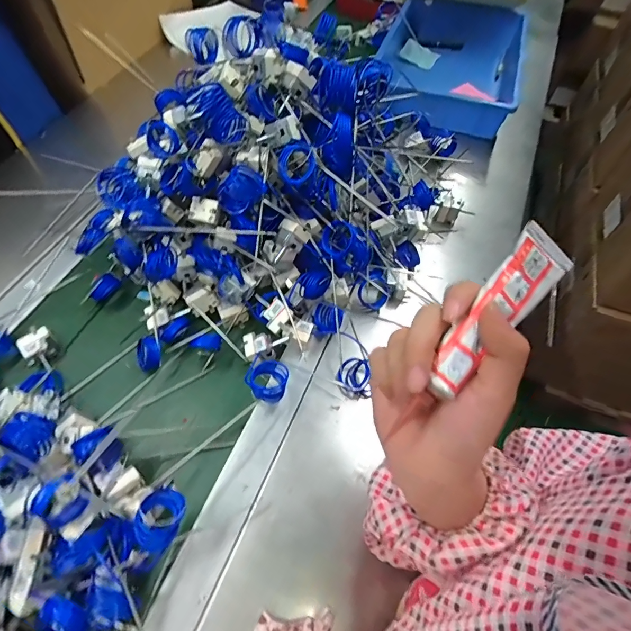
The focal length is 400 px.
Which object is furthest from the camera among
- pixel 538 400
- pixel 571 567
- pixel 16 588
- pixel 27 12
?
pixel 538 400

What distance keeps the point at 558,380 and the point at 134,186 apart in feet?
3.836

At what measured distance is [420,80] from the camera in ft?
3.033

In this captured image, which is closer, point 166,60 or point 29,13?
point 29,13

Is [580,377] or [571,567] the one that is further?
[580,377]

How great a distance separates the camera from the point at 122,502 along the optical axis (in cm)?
40.5

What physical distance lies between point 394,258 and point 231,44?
1.116 feet

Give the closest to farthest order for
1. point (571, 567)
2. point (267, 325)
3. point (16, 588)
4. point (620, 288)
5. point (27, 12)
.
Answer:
point (571, 567) → point (16, 588) → point (267, 325) → point (27, 12) → point (620, 288)

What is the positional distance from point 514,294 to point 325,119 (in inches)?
14.87

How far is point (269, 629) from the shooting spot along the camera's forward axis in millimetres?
369

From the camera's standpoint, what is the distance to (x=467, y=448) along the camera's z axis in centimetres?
21.3

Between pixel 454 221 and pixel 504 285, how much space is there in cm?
48.2

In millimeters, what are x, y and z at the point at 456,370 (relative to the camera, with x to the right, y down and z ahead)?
(74, 29, 211)

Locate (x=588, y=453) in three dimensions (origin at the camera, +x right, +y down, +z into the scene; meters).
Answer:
(0.229, 0.116, 0.335)

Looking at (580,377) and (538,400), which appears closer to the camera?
(580,377)

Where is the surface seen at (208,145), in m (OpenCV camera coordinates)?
(-0.130, -0.206, 0.486)

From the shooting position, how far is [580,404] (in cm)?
116.0

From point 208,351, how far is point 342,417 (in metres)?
0.186

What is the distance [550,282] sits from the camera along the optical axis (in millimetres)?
227

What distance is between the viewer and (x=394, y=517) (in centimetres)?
28.3

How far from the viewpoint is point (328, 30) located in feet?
1.845

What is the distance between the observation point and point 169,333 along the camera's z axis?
51.4cm

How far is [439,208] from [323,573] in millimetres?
531
